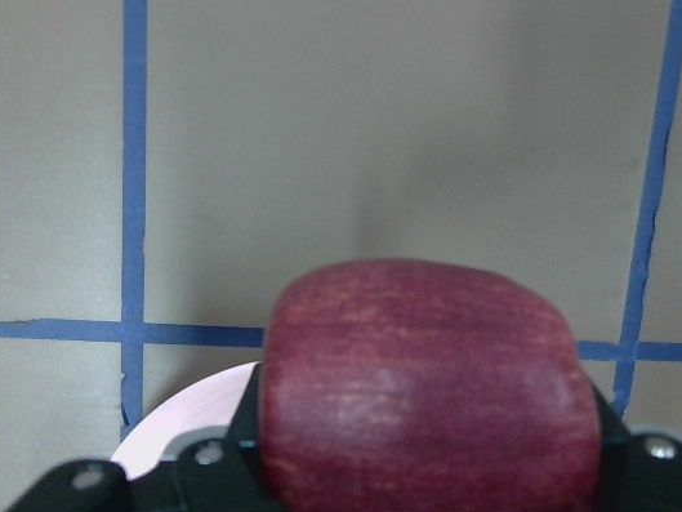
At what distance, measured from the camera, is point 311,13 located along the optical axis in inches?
10.30

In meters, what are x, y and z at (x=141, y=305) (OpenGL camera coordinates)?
(-0.092, -0.022, -0.283)

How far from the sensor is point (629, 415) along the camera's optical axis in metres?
0.305

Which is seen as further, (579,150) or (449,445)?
(579,150)

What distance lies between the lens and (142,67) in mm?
263

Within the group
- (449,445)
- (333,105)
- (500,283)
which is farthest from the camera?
(333,105)

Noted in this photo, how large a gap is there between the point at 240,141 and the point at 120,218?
6.4 centimetres

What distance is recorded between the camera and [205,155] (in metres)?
0.272

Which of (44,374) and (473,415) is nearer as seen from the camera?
(473,415)

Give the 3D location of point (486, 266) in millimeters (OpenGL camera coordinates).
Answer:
(70, -5, -287)

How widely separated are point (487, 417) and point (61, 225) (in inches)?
8.90

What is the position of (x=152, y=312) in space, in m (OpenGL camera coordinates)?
(-0.087, -0.026, -0.284)

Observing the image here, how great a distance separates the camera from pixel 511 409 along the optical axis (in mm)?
115

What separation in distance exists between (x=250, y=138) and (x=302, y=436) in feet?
0.594

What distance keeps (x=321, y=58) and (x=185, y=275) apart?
0.380 feet

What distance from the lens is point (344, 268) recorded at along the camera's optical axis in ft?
0.480

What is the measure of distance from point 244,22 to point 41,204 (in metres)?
0.120

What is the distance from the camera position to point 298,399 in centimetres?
11.9

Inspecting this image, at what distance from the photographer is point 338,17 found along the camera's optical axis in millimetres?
262

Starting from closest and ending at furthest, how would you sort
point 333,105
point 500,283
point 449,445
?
point 449,445 → point 500,283 → point 333,105

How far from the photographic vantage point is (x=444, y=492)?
4.44 inches

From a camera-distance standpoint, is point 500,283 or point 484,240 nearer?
point 500,283
